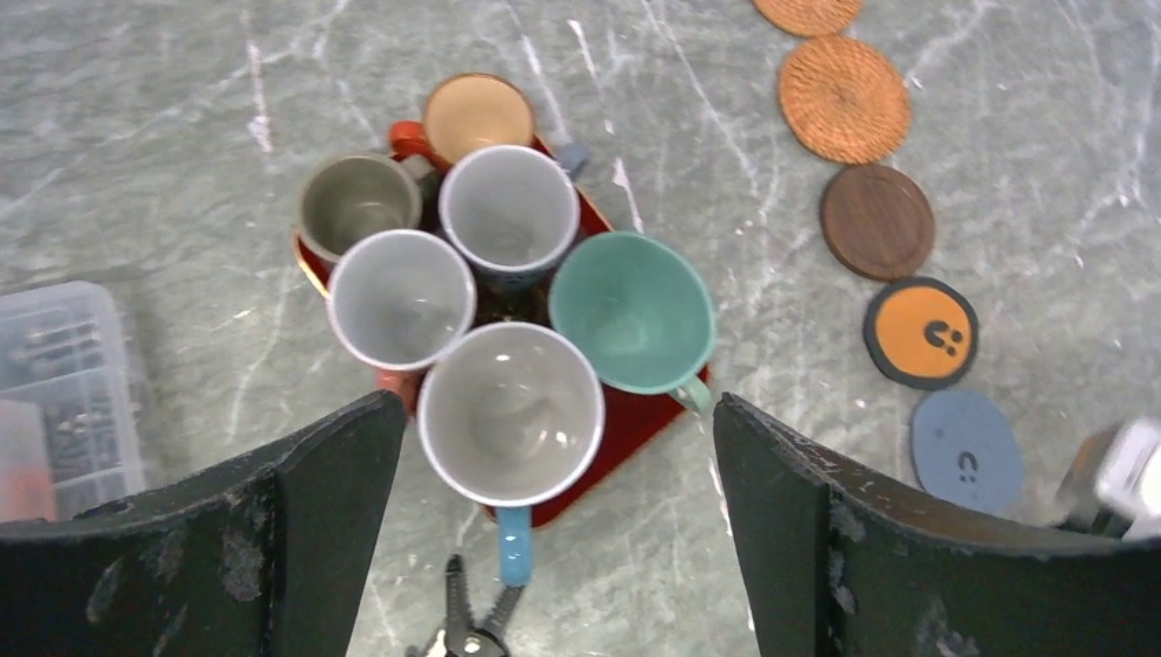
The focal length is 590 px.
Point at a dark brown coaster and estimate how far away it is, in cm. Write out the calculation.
Location: (876, 211)
Edges: (834, 178), (920, 265)
Size in pixels = sqrt((920 - 834)**2 + (265 - 178)**2) = 122 px
Physical size ~ 8.8 cm
Depth = focal length * physical size / size in pixels = 590 * 8.8 / 122 = 42.6 cm
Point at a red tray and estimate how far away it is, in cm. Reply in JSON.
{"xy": [638, 414], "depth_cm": 37.7}
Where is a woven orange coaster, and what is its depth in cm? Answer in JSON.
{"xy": [844, 101], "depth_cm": 44.6}
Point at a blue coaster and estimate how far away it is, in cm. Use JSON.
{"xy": [965, 451], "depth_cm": 40.8}
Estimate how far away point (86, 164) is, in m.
0.359
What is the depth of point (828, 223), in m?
0.422
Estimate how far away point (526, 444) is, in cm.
35.1
